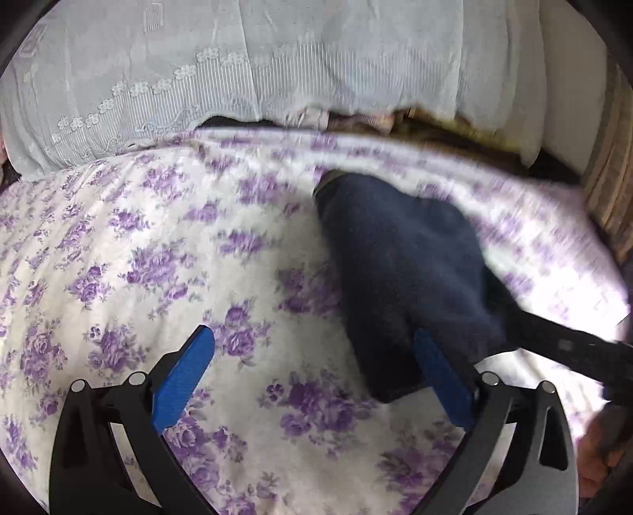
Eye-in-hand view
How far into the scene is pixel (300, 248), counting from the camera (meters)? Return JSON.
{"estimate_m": 0.238}

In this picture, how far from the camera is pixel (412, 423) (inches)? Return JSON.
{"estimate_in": 4.6}

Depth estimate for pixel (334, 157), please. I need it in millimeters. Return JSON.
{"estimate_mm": 344}

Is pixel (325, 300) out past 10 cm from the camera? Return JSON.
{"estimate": true}

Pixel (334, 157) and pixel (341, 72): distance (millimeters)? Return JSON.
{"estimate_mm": 244}

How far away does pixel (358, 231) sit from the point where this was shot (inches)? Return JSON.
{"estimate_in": 7.3}

